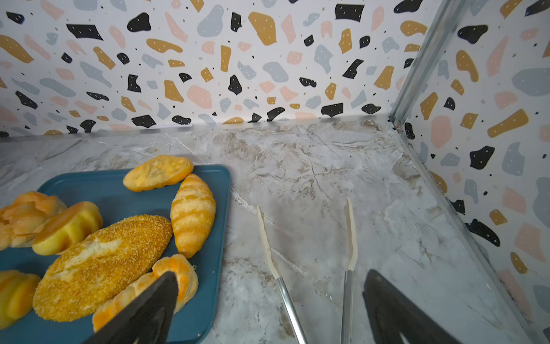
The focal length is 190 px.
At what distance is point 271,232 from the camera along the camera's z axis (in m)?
0.317

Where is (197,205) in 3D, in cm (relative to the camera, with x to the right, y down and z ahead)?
(-11.3, 5.2, 29.9)

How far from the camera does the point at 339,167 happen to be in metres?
0.391

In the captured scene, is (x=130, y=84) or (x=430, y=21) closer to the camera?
(x=430, y=21)

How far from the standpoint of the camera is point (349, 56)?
41.4cm

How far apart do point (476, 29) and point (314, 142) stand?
0.316 m

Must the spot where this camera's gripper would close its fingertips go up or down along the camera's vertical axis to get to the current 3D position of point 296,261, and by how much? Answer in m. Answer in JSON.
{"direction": "down", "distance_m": 0.077}

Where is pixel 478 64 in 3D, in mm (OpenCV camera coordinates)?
(347, -165, 322)

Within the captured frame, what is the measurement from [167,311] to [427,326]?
99 mm

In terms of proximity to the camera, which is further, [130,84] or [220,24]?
[130,84]

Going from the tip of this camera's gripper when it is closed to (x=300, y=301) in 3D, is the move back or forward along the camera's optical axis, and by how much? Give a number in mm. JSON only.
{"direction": "forward", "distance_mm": 164}

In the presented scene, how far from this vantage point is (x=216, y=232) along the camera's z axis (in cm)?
31.8

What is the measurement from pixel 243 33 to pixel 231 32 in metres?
0.023

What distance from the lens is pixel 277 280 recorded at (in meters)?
0.267

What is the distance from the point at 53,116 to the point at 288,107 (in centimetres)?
60.5

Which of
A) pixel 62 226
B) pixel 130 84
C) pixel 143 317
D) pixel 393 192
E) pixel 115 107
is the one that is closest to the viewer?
pixel 143 317

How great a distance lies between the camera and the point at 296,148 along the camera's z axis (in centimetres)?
43.0

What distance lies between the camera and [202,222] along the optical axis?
296 millimetres

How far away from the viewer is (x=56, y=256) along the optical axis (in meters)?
0.303

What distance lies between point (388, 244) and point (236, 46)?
0.437 m

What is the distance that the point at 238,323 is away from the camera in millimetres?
247

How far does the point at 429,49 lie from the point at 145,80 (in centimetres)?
60.4

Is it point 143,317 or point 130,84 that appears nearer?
point 143,317

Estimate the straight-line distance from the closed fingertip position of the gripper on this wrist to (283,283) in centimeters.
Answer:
19.9

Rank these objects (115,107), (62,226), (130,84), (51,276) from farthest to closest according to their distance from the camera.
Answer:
(115,107), (130,84), (62,226), (51,276)

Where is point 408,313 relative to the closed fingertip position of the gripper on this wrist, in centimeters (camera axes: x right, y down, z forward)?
(4.8, -0.4, -2.8)

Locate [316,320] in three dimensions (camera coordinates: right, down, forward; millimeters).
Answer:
(59, 179, 245)
